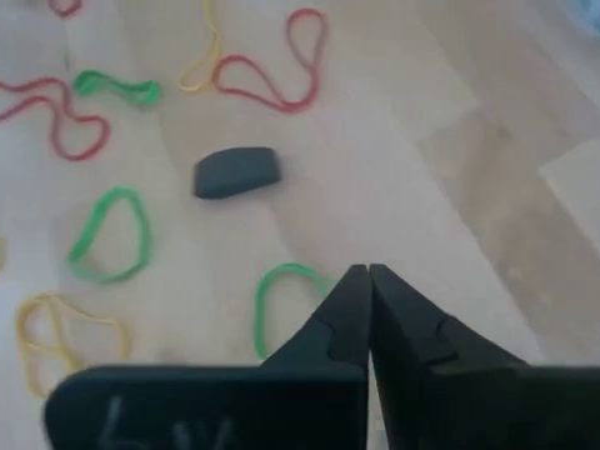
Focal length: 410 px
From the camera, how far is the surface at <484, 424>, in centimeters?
4.4

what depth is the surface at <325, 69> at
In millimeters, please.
264

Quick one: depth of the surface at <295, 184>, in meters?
0.244

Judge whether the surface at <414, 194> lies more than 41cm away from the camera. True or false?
false

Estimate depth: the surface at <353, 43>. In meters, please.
0.265

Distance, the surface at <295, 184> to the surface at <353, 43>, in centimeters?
10.5

